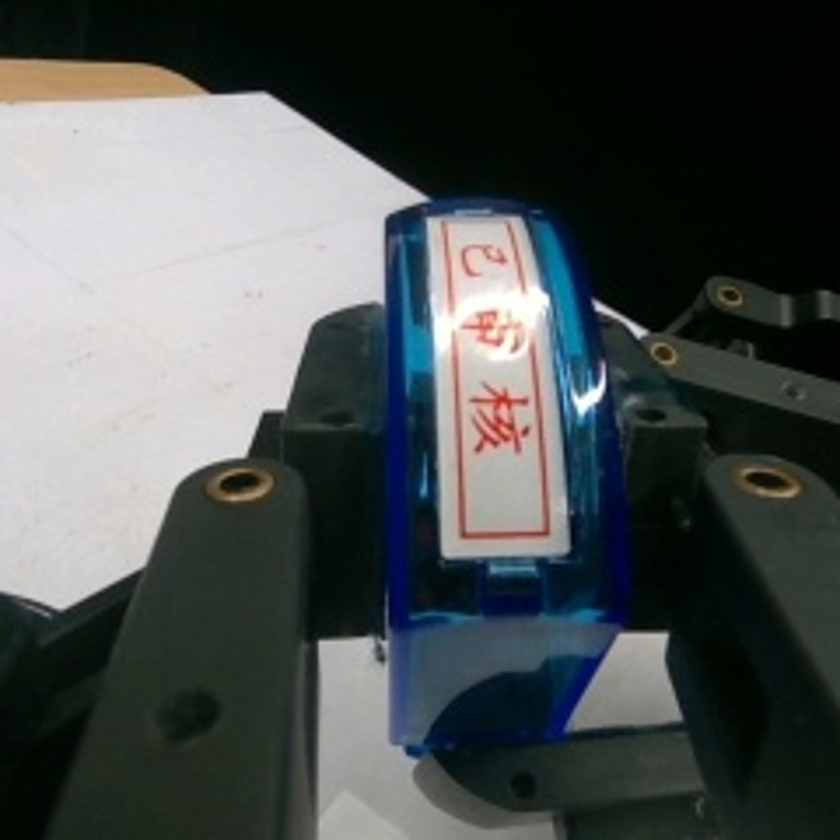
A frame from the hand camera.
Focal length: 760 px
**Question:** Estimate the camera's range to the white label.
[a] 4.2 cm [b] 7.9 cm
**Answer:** b

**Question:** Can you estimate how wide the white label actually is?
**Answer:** 1.3 cm.

